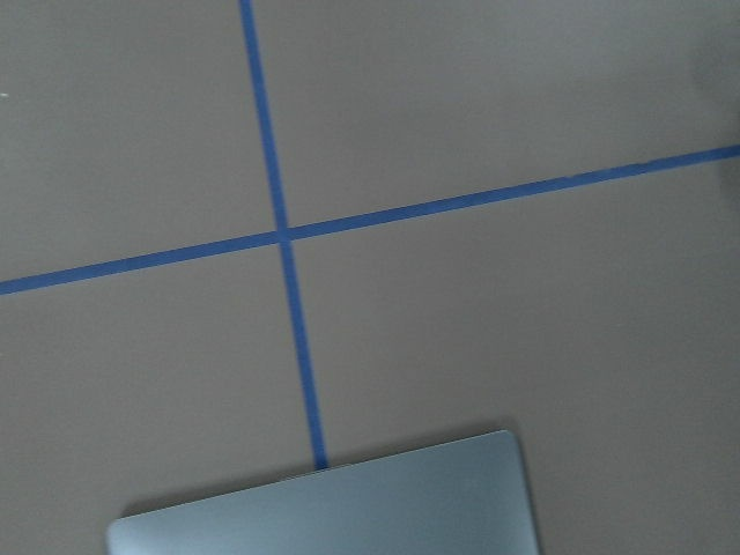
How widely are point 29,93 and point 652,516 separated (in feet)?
1.94

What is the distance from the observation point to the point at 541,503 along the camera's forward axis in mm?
416

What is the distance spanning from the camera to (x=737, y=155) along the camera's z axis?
448 mm

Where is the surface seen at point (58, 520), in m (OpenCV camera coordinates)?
(-0.231, 0.179, 0.395)

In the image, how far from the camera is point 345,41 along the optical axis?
1.434 ft

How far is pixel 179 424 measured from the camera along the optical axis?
0.41 meters

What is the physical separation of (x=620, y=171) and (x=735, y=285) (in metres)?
0.13

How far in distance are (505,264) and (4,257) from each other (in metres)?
0.39

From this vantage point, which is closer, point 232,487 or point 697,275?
point 232,487

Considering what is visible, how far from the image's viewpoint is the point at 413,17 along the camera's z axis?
441 mm

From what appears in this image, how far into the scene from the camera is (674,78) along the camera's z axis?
1.477ft

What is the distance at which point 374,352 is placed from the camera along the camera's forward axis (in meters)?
0.42

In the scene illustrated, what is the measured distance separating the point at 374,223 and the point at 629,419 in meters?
0.26

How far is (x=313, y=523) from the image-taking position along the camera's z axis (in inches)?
15.68

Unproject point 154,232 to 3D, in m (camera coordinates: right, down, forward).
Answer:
(-0.167, -0.036, 0.417)

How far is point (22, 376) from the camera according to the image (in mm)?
403

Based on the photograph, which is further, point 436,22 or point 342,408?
point 436,22

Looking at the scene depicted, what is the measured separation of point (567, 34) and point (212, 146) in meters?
0.31

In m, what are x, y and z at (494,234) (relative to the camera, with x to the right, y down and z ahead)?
(0.100, -0.037, 0.432)

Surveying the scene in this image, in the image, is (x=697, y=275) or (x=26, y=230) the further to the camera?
(x=697, y=275)

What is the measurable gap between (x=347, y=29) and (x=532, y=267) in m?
0.24
